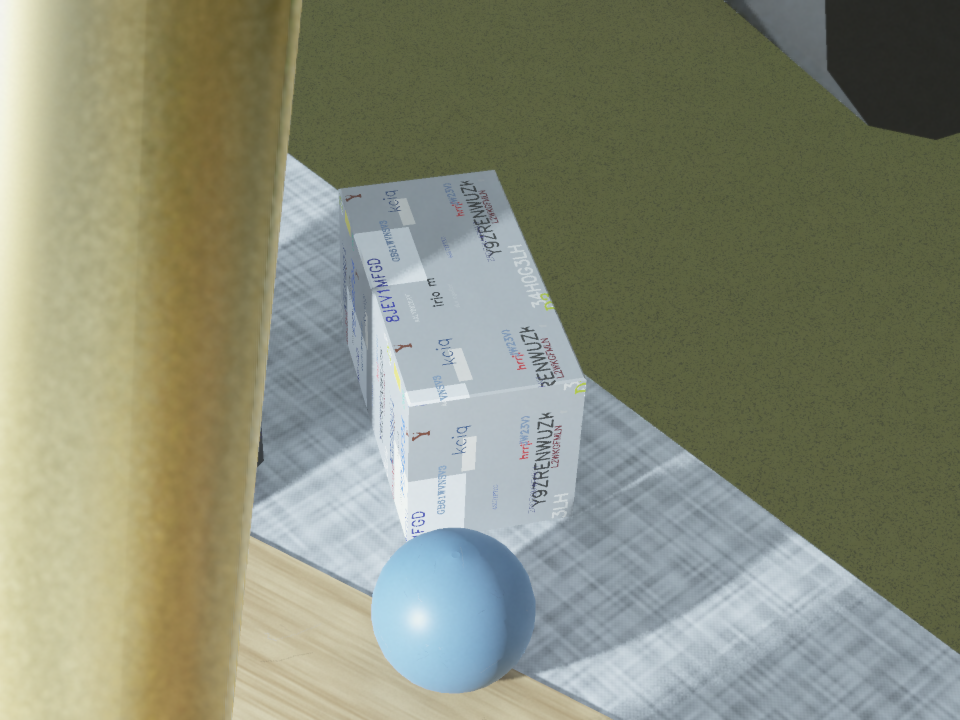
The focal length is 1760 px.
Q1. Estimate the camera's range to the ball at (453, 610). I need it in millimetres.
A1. 580 millimeters

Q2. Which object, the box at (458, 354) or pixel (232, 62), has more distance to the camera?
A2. the box at (458, 354)

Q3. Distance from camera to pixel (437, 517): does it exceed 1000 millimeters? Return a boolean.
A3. false

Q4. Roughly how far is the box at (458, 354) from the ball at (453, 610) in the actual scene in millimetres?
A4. 104 millimeters

